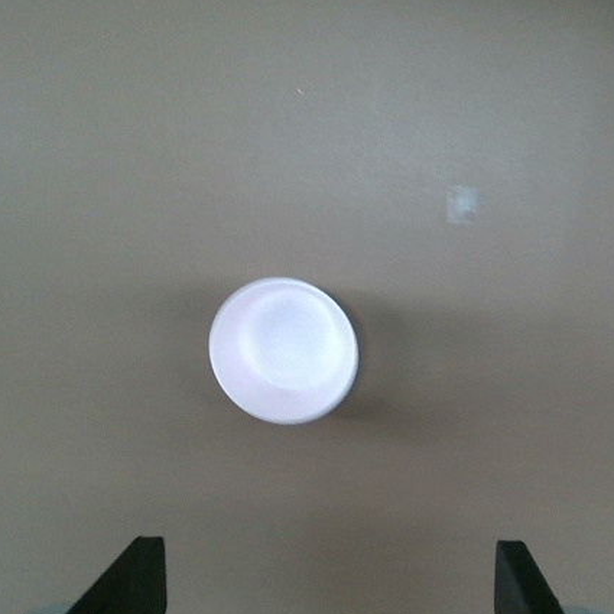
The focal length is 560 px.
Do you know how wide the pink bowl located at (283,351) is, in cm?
about 12.9 centimeters

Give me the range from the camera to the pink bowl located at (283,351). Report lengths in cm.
about 50.3 centimeters

